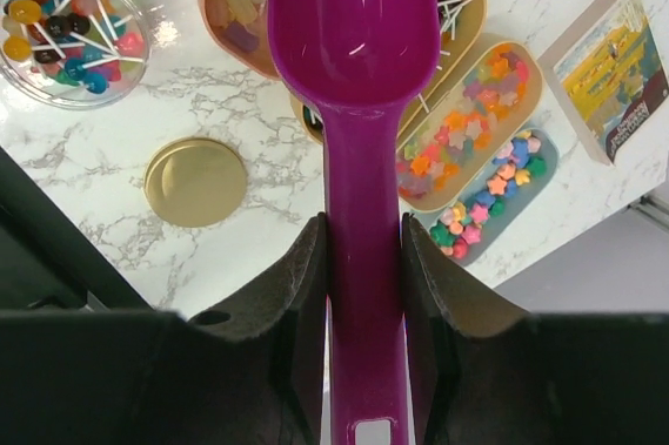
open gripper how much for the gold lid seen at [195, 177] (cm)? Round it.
8cm.

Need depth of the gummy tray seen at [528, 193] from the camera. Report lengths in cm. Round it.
55cm.

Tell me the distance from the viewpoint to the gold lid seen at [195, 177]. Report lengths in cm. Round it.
39cm.

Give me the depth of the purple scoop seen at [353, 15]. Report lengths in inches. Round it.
5in.

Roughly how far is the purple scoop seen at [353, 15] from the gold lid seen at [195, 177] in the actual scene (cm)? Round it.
31cm.

